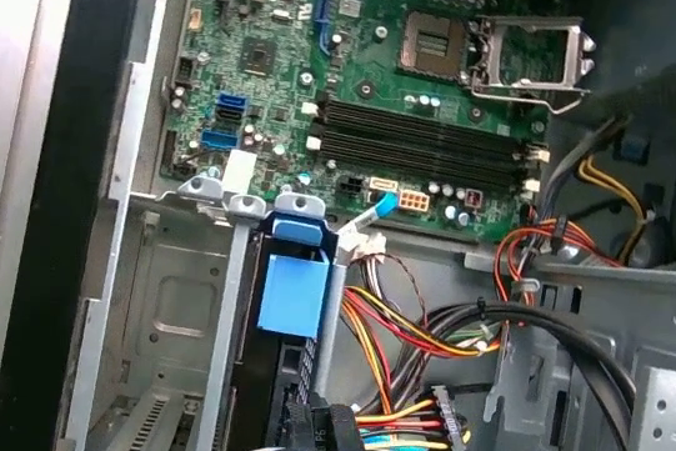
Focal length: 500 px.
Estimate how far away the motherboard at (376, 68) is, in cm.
31.0
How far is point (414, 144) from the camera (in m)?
0.317
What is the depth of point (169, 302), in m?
0.318
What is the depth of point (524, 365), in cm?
28.1
